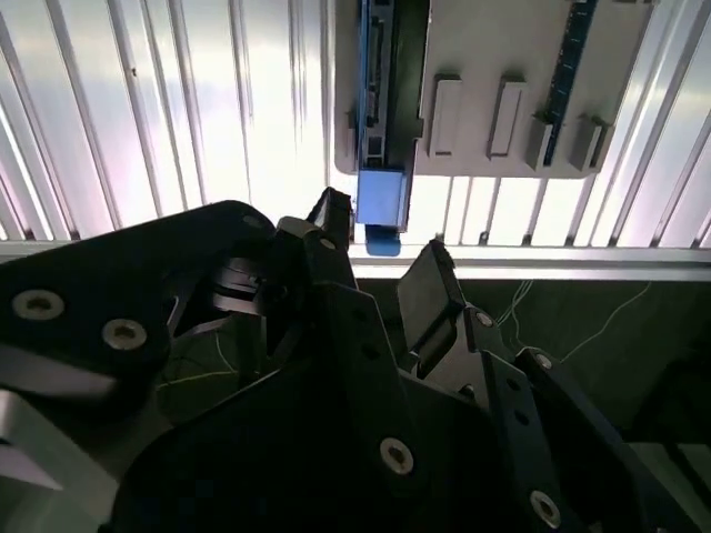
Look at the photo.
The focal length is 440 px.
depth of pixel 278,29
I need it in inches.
11.8in

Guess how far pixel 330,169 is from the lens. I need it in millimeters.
355mm

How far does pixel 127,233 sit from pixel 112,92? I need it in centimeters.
29.3cm

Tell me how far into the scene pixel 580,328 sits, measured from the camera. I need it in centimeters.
158.0cm

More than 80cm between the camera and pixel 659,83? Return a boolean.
False

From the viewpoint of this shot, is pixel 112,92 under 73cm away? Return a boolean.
True

